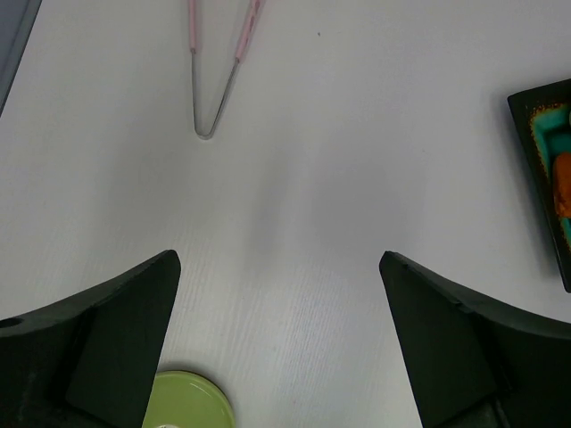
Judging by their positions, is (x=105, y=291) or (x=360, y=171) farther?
(x=360, y=171)

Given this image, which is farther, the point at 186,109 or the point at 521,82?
the point at 521,82

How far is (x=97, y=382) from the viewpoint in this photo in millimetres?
85

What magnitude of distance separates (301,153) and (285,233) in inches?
3.16

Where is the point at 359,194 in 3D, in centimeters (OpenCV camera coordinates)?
(7.3, -2.2, 34.9)

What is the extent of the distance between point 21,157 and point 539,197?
498 millimetres

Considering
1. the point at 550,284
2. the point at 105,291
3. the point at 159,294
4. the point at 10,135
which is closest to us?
the point at 105,291

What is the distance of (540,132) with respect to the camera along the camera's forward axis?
0.359m

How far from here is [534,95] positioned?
355 mm

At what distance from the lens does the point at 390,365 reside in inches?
13.34

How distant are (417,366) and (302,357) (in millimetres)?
234

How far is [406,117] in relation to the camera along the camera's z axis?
0.360 meters

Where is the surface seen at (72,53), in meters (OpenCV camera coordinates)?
(-0.205, -0.157, 0.330)

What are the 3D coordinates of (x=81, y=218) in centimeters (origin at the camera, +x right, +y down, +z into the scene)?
(-19.0, 0.2, 31.9)

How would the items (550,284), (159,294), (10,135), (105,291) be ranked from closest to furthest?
1. (105,291)
2. (159,294)
3. (10,135)
4. (550,284)

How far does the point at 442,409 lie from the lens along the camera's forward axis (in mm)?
96

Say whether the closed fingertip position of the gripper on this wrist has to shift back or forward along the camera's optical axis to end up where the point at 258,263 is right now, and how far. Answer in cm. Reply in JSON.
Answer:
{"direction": "forward", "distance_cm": 18.4}

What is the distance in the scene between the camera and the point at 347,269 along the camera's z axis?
0.342 meters

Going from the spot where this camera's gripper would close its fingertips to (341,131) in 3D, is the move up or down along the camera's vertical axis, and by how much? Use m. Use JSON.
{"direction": "up", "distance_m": 0.106}

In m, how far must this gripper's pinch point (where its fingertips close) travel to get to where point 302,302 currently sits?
0.197

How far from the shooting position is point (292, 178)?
13.49 inches

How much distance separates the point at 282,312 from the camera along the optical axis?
33.2cm

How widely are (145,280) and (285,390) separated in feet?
0.850

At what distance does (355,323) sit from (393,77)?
0.836 ft

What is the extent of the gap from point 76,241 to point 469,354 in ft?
1.095

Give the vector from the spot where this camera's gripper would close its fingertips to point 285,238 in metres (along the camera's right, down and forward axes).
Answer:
(0.001, 0.001, 0.188)
